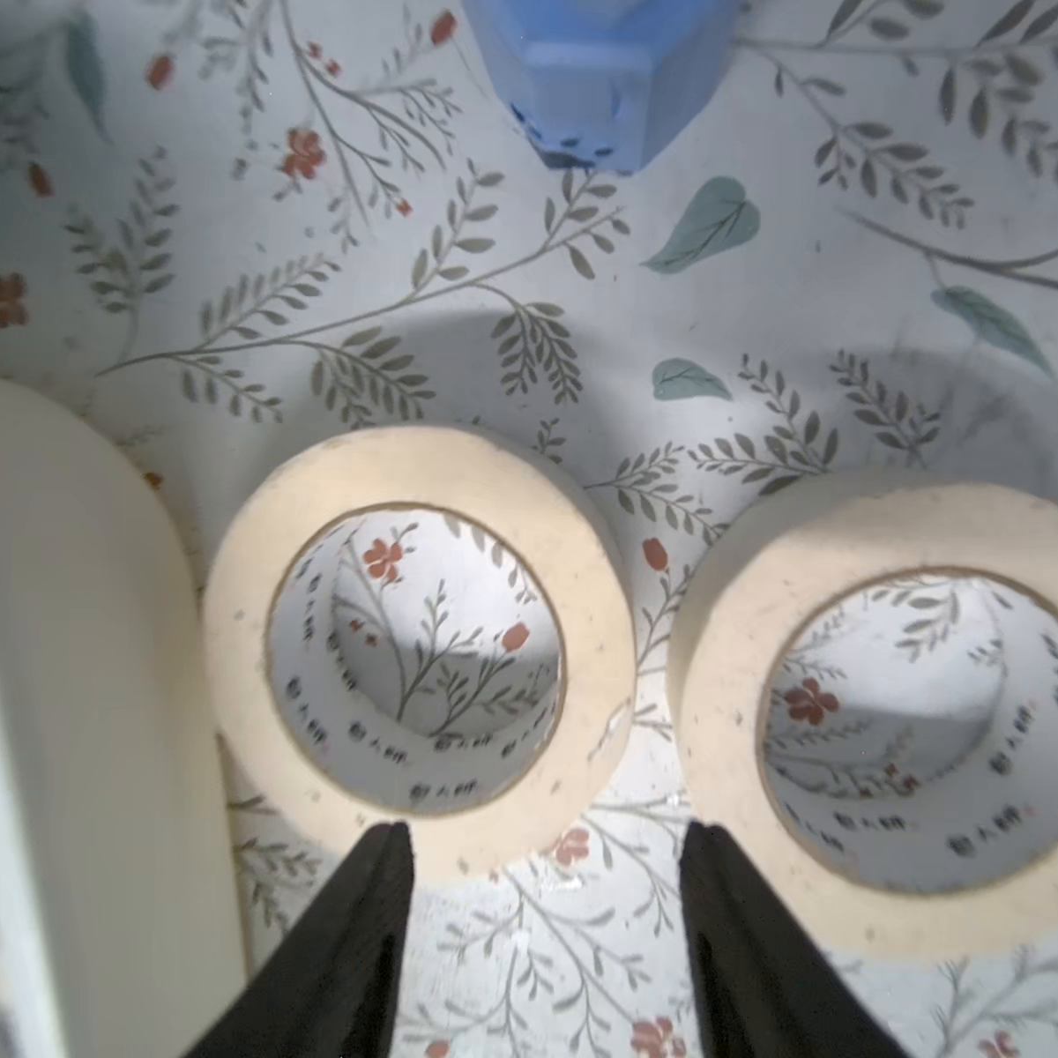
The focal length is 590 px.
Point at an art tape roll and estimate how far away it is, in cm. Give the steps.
Location: (486, 791)
Edge pixels: (391, 428), (449, 878)
Apparent span = √((449 − 391)² + (878 − 428)²) = 454 px
True span ≈ 11.5 cm
Distance from the camera = focal length × true span / apparent span = 590 × 11.5 / 454 = 14.9 cm
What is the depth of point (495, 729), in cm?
19.4
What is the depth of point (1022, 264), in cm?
15.9
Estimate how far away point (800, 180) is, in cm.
16.1
